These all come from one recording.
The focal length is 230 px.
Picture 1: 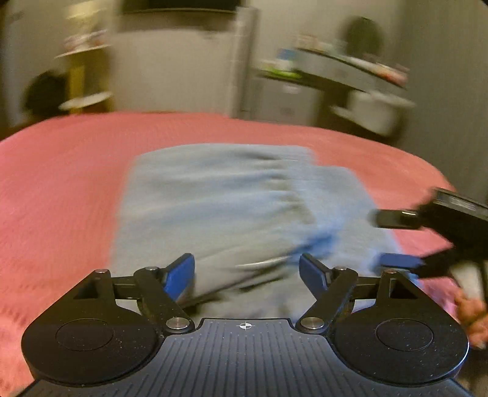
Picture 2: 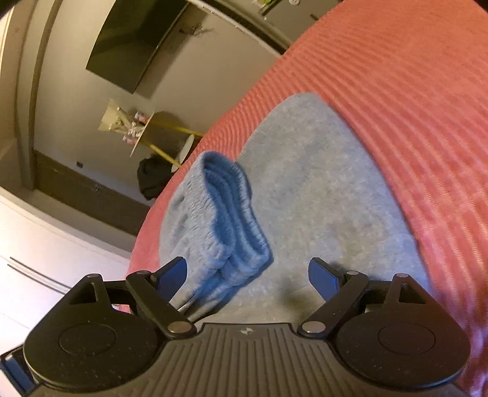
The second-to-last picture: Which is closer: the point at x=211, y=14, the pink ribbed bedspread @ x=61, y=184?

pink ribbed bedspread @ x=61, y=184

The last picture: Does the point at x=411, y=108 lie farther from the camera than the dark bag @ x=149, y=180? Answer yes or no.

No.

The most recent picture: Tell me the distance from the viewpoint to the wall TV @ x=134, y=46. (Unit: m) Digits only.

1.5

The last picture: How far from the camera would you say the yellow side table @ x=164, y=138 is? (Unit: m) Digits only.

2.3

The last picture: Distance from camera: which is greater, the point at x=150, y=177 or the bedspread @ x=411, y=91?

point at x=150, y=177

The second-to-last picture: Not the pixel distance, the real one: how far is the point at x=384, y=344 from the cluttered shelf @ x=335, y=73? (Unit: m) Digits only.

1.9

